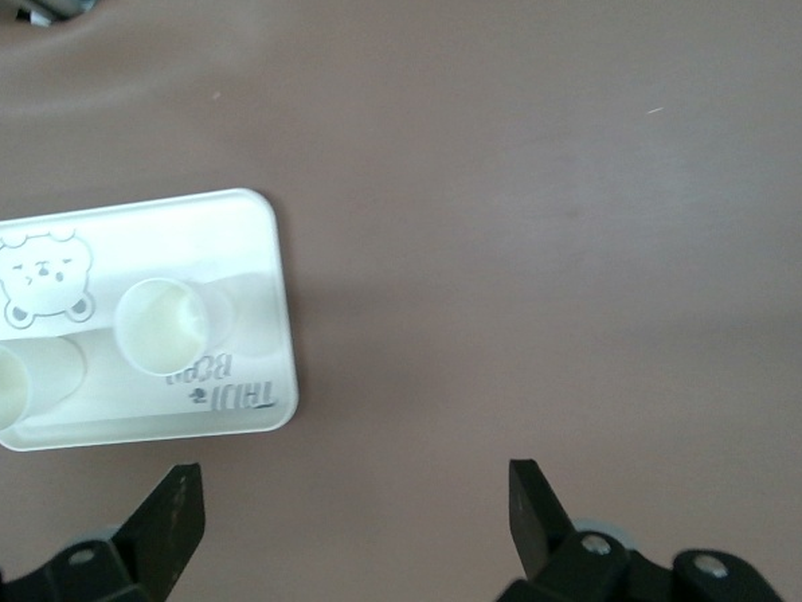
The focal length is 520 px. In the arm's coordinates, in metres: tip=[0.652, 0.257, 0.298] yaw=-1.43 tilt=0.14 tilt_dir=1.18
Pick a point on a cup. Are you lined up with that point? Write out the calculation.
Cup: at (12, 379)
Where the gripper would land: (415, 333)
Gap right in the picture ≈ -0.323 m
Gap up in the picture ≈ -0.026 m
Picture right, in the arm's axes = (cos(yaw), sin(yaw)) = (cos(-1.43), sin(-1.43)) = (0.140, -0.990)
Picture up, in the arm's axes = (-sin(yaw), cos(yaw)) = (0.990, 0.140)
Move = gap right × picture right + gap up × picture up = -0.323 × (0.140, -0.990) + (-0.026) × (0.990, 0.140) = (-0.071, 0.316) m
New position = tip + move = (0.652, 0.257) + (-0.071, 0.316) = (0.581, 0.573) m
Distance to move = √((-0.071)² + 0.316²) = 0.324 m
Lined up (within 0.02 m)? 0.324 ≥ 0.02, so no
